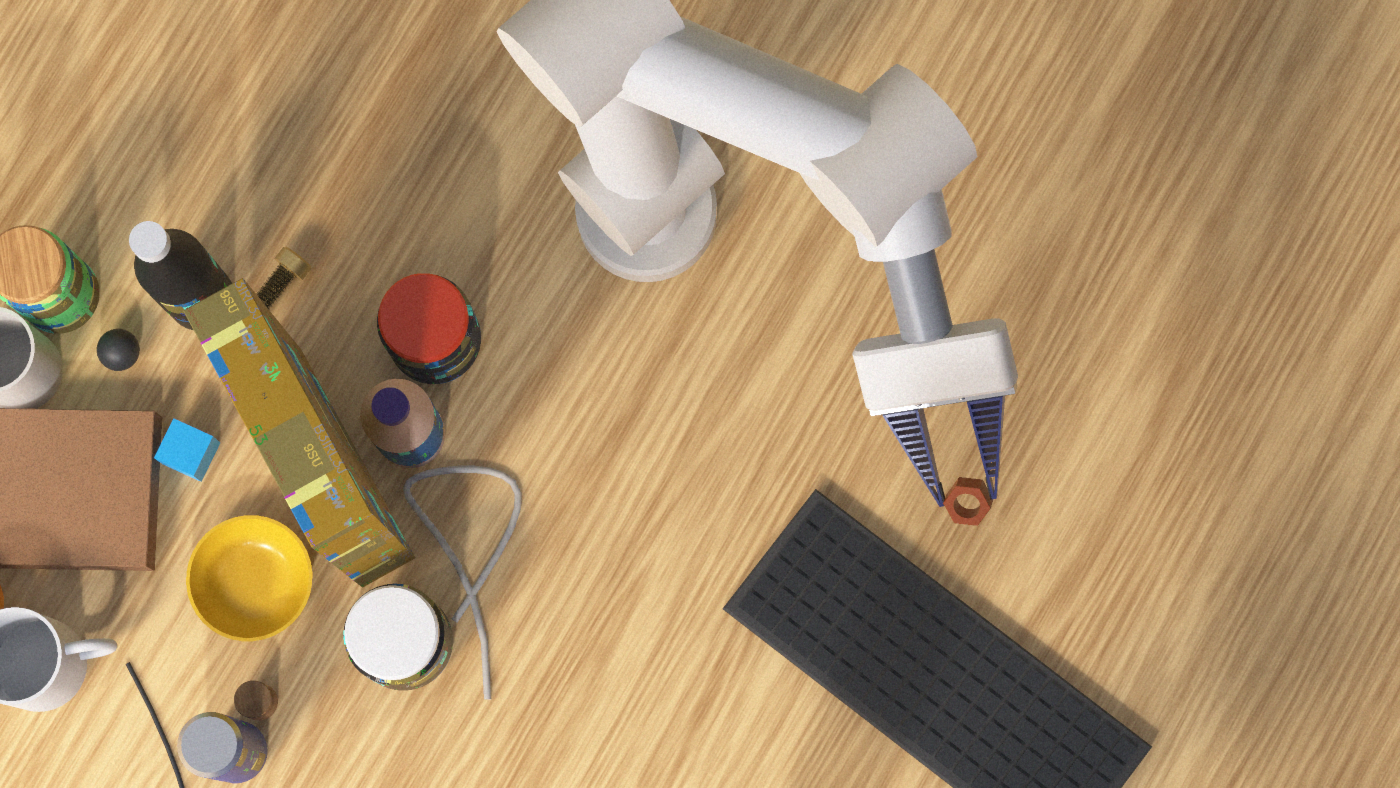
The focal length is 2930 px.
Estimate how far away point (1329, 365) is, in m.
2.534
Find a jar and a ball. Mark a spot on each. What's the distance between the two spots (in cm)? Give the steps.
Jar: pixel (46, 280), depth ≈ 242.3 cm
Ball: pixel (118, 349), depth ≈ 251.4 cm
Offset across the image ≈ 6.9 cm
Depth offset = 251.4 - 242.3 = 9.1 cm
Total distance = √(offset across the image² + depth offset²) = √(6.9² + 9.1²) = 11.4 cm
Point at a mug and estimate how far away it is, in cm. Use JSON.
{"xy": [42, 660], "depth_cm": 250.3}
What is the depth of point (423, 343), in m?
2.442
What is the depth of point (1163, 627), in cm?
249.9
